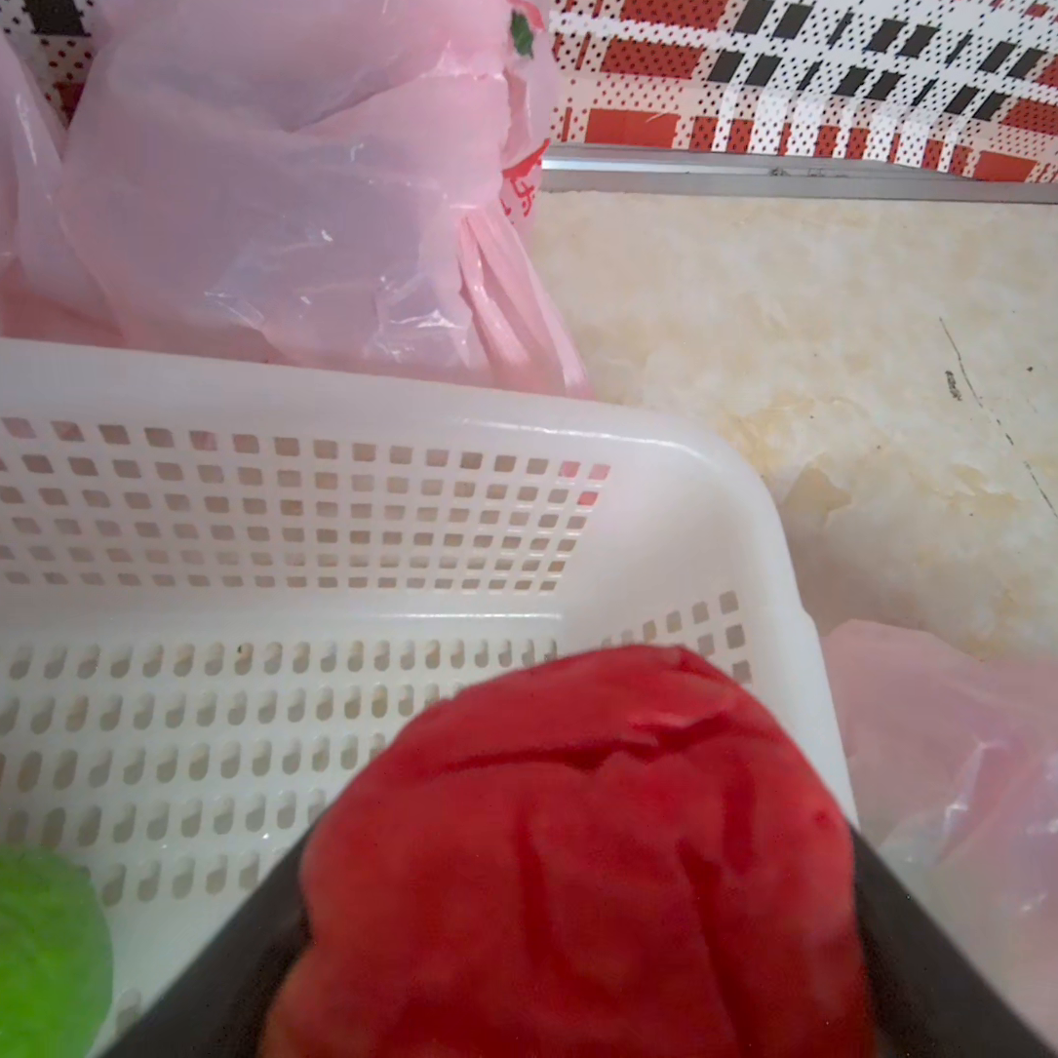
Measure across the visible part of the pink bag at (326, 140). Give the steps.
Physical span ~ 16.2 cm
Edges: (69, 140), (542, 140)
Span in the image = 542 - 69 = 473 px
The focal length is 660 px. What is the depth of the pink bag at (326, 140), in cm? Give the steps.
Depth = focal length * physical span / span in the image = 660 * 16.2 / 473 = 22.6 cm
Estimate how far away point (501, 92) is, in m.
0.23
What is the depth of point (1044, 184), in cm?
58.5
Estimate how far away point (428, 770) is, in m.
0.07
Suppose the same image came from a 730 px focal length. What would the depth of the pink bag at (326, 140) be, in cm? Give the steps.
Depth = focal length * physical span / span in the image = 730 * 16.2 / 473 = 25.0 cm
